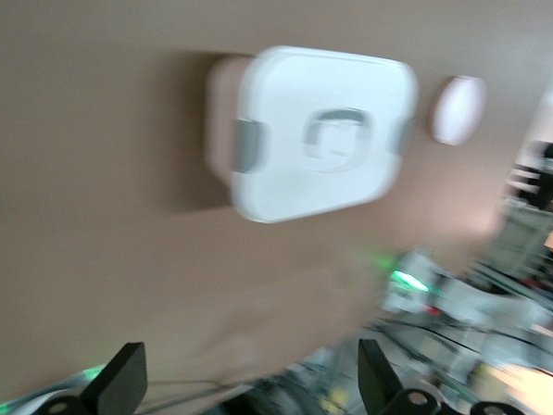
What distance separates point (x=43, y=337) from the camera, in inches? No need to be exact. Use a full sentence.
Relative to the camera, point (x=43, y=337) sits at a depth of 21 in.
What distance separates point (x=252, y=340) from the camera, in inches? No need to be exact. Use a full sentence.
Relative to the camera, point (x=252, y=340) sits at a depth of 34 in.
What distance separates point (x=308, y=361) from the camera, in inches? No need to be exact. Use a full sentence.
Relative to the camera, point (x=308, y=361) sits at a depth of 43 in.
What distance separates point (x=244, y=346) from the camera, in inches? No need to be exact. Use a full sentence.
Relative to the camera, point (x=244, y=346) sits at a depth of 34 in.
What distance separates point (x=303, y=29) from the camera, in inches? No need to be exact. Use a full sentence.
Relative to the camera, point (x=303, y=29) sits at a depth of 24 in.
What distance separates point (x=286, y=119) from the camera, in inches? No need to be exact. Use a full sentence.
Relative to the camera, point (x=286, y=119) sits at a depth of 19 in.
